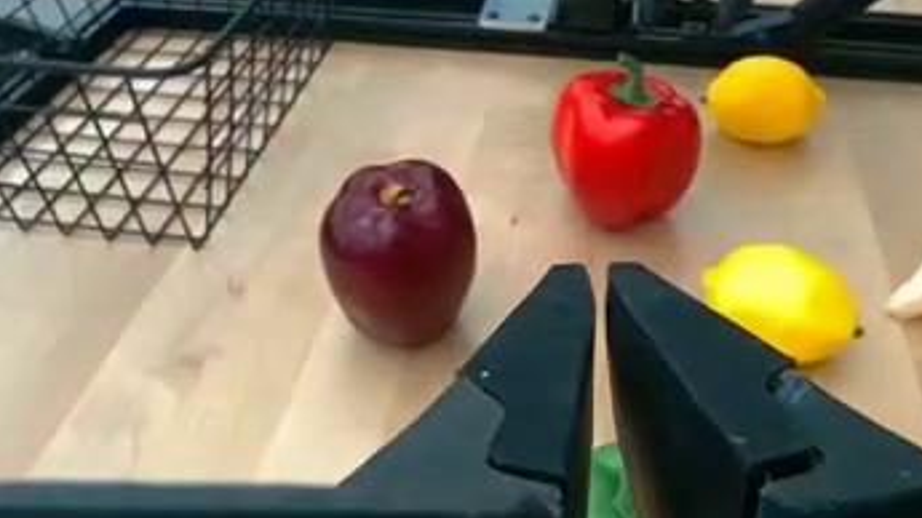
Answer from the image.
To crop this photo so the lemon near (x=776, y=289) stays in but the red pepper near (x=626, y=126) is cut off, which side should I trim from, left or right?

left

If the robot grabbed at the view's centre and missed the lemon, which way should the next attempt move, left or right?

right

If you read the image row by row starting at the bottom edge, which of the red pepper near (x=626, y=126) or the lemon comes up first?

the lemon

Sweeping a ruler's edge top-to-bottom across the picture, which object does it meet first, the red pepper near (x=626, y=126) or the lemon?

the red pepper

